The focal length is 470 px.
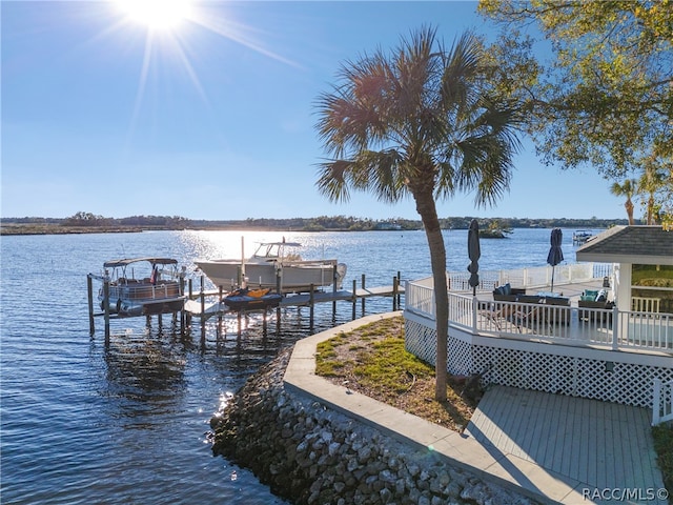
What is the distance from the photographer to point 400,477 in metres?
7.41

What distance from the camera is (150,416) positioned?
12844mm

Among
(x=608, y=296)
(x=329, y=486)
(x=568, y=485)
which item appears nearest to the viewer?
(x=568, y=485)

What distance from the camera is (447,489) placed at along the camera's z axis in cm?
684

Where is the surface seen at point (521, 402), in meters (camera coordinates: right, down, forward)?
(3.72, 3.02, 9.52)

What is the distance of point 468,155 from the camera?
26.6 feet

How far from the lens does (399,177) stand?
8523mm

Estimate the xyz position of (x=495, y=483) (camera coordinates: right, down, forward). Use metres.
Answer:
(2.24, 3.25, 6.66)

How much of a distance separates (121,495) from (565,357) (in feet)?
30.4

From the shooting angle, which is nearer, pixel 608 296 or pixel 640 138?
pixel 640 138

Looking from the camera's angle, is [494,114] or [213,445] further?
[213,445]

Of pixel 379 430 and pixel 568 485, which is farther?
pixel 379 430

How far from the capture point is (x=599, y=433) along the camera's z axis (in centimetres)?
808

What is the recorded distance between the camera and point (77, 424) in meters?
12.4

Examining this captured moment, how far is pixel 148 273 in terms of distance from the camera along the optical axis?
2069 inches

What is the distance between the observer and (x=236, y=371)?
55.2 feet

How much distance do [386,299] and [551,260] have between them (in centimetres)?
2008

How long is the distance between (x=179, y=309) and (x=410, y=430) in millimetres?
15734

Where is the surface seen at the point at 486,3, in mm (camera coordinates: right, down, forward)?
(3232, -5363, 10188)

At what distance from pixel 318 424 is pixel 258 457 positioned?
5.29 ft

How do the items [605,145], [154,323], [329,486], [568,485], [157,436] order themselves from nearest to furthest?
1. [568,485]
2. [329,486]
3. [605,145]
4. [157,436]
5. [154,323]

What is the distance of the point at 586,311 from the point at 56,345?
20363 millimetres

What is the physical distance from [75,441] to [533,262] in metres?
62.4
